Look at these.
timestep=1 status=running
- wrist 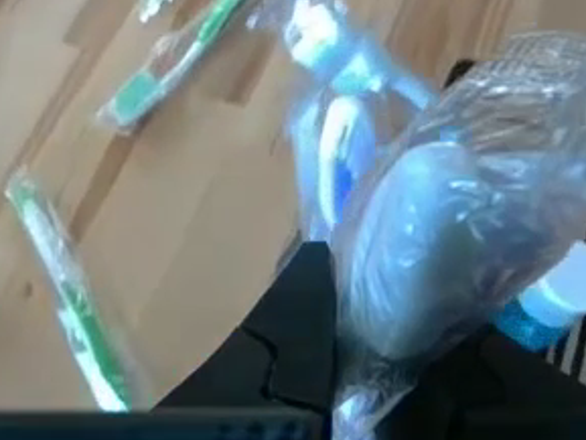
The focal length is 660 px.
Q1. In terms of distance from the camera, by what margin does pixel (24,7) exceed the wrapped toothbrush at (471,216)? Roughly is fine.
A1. about 299 mm

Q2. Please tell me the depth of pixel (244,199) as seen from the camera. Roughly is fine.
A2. about 323 mm

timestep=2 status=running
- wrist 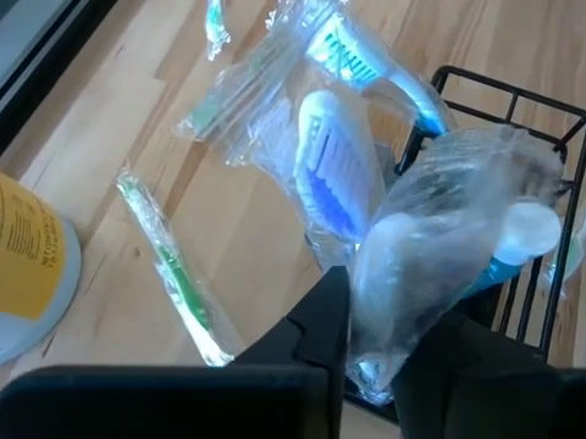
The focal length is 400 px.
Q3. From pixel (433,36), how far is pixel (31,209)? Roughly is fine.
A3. about 315 mm

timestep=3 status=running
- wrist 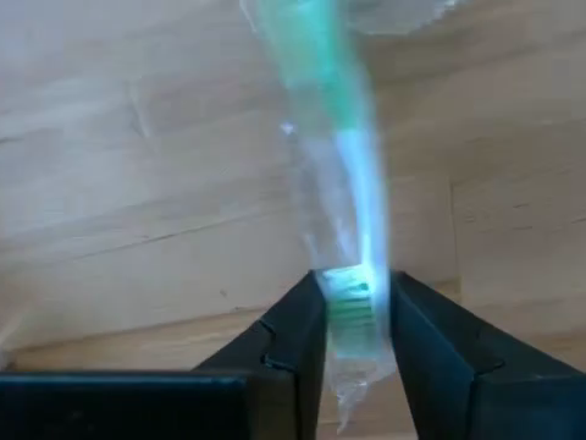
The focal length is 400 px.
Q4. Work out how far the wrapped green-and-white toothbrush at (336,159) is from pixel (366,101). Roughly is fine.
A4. about 12 mm

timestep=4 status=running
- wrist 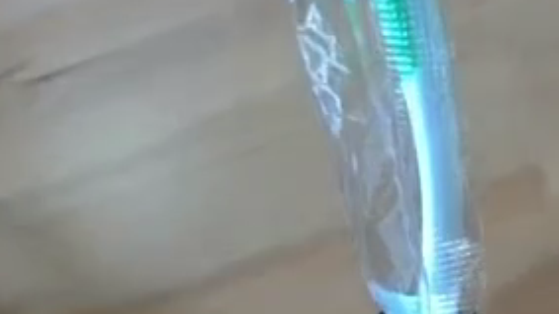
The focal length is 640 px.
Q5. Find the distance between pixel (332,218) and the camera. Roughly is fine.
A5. about 168 mm

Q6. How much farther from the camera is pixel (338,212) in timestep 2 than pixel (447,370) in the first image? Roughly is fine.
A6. 23 mm

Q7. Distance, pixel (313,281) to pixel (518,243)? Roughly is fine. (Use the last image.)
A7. about 56 mm

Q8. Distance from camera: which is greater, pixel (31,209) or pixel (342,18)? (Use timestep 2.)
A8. pixel (31,209)

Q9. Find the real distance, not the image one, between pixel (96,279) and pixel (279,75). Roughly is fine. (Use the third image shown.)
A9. about 74 mm

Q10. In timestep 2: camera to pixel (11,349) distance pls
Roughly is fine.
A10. about 231 mm

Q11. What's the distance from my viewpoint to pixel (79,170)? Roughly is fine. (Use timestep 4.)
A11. about 174 mm

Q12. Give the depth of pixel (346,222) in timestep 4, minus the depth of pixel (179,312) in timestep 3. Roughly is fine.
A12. 60 mm

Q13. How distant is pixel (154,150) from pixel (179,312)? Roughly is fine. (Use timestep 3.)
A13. about 46 mm

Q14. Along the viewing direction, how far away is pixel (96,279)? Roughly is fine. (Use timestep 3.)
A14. about 106 mm

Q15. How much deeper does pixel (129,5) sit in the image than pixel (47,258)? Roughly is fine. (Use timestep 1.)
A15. about 75 mm

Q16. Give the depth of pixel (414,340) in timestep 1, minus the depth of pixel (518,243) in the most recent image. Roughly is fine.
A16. -90 mm

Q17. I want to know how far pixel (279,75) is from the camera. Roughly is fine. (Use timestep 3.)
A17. about 65 mm

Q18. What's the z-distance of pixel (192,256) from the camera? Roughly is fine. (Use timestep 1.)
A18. about 309 mm

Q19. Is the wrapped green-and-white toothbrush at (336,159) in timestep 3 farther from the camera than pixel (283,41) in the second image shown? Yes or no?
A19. no

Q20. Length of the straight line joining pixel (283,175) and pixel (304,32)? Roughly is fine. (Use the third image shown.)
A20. about 24 mm

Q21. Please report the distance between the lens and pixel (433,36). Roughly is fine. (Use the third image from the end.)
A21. about 322 mm

